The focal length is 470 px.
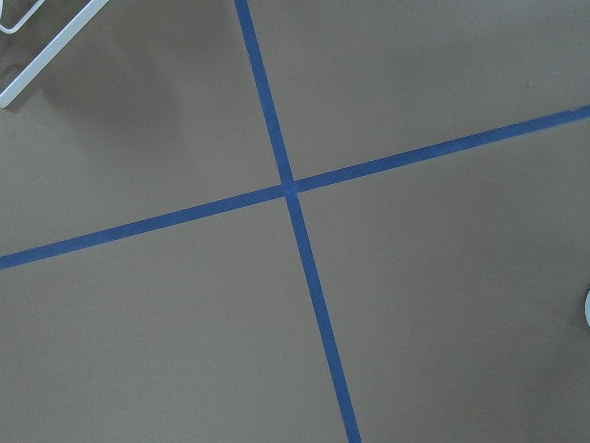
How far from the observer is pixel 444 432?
1.196 feet

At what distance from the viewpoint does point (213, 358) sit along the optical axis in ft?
1.20

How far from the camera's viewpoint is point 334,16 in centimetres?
37.1

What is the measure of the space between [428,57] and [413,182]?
101mm

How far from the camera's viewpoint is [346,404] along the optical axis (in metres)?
0.36

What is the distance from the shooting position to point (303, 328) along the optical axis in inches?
14.42

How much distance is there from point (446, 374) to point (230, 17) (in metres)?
0.33

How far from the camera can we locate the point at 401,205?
368 millimetres

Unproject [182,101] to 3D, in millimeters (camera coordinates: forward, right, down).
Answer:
(370, -89, -95)

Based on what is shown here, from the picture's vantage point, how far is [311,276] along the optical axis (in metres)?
0.37

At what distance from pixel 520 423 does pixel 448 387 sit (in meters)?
0.06

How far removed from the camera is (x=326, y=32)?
37.1 cm

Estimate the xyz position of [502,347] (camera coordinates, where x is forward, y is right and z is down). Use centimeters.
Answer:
(36.6, 16.4, 9.9)

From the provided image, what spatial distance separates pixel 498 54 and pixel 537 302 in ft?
0.66

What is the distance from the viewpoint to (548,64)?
370mm

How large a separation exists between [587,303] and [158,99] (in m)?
0.38

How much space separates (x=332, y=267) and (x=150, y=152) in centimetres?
17.1

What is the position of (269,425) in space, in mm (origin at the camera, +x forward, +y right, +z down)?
(365, -20, 160)
